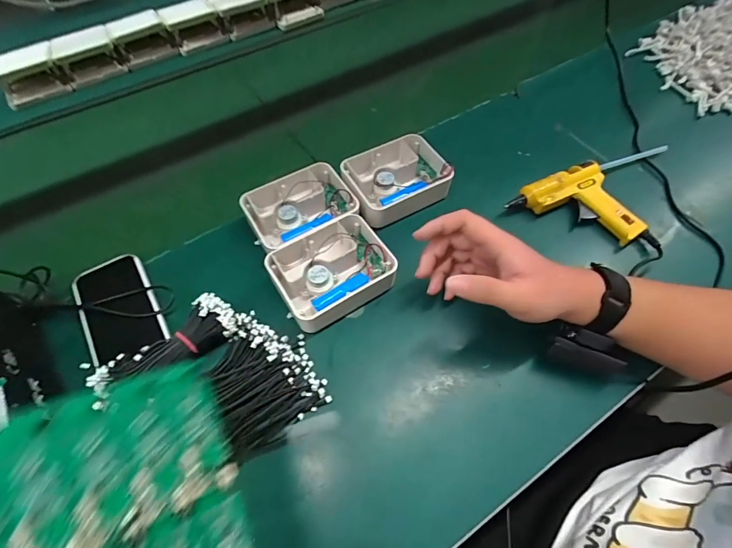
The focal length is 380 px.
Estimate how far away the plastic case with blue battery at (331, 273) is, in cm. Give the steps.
Edge pixels: (283, 302), (384, 244)
Physical size ≈ 13.4 cm
Apparent size = √((384 − 283)² + (302 − 244)²) = 116 px
Distance = focal length × physical size / apparent size = 380 × 13.4 / 116 = 43.9 cm
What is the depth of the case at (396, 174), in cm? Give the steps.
Edge pixels: (360, 212), (453, 168)
Physical size ≈ 13.9 cm
Apparent size = √((453 − 360)² + (212 − 168)²) = 103 px
Distance = focal length × physical size / apparent size = 380 × 13.9 / 103 = 51.3 cm
